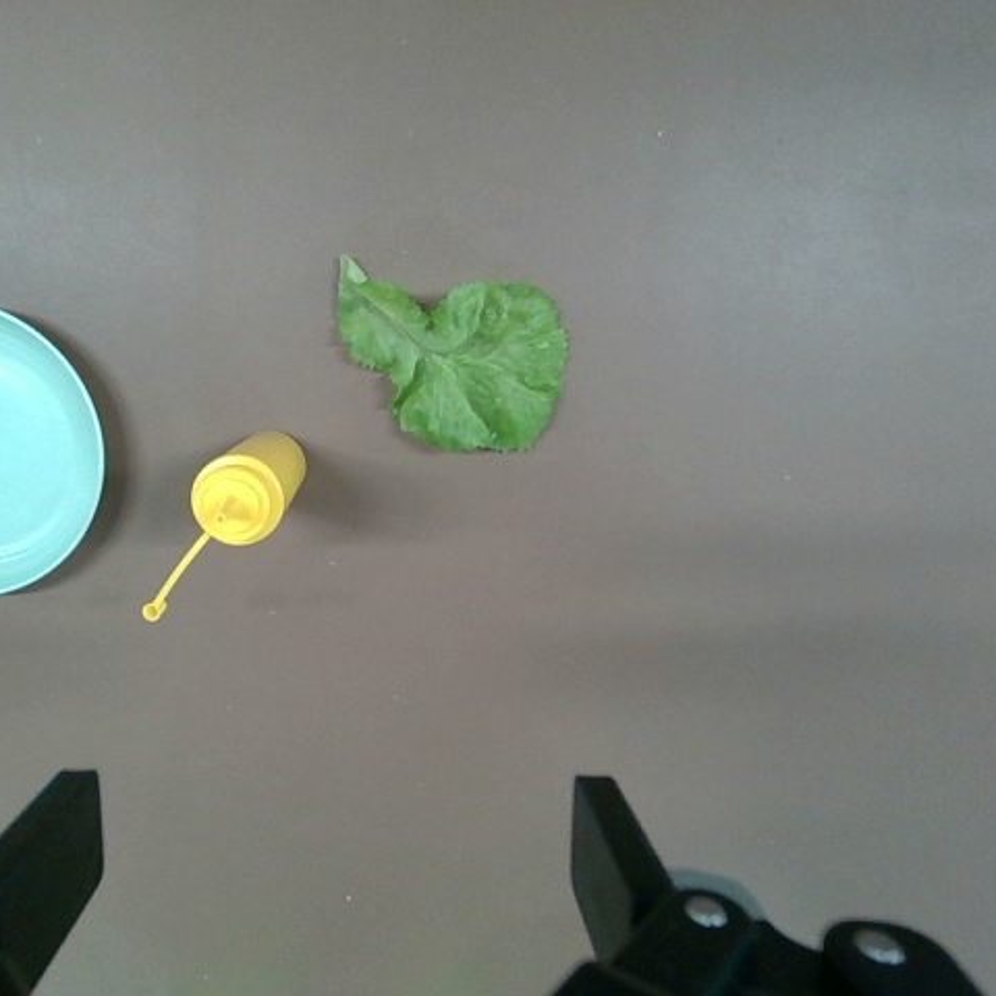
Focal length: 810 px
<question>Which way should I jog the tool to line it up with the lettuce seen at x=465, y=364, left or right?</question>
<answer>right</answer>
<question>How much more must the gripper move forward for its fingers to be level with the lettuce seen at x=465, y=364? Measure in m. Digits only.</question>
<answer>0.381</answer>
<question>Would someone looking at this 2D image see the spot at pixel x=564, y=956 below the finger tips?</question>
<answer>yes</answer>
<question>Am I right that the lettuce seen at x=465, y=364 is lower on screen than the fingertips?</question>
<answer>no</answer>
